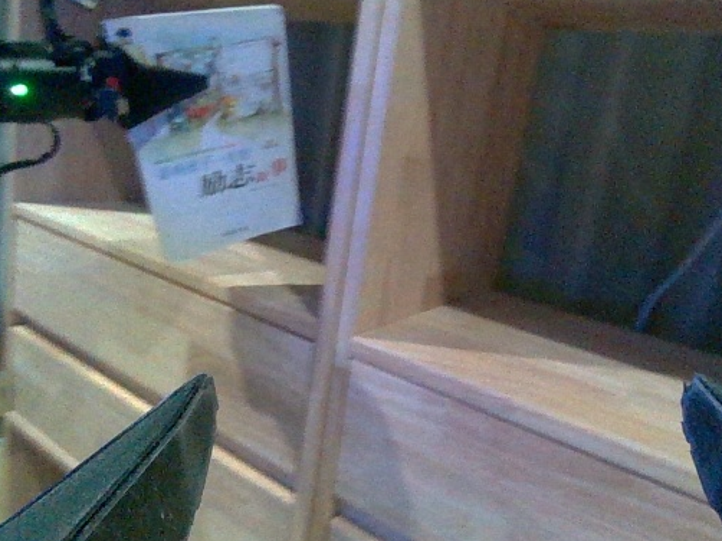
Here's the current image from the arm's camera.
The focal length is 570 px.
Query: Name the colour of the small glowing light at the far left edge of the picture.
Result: Bright green
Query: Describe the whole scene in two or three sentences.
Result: A black robotic gripper at the upper left holds a book with an illustrated cover and Chinese characters in front of a light wooden shelving unit. The unit has open compartments with dark backs above wooden panels, and the compartment on the right holds little besides a thin, pale, cable-like strip. Dark gripper fingers also show at the lower left and right edges of the view.
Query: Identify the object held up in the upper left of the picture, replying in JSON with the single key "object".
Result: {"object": "book"}
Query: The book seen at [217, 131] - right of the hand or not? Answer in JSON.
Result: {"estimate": false}
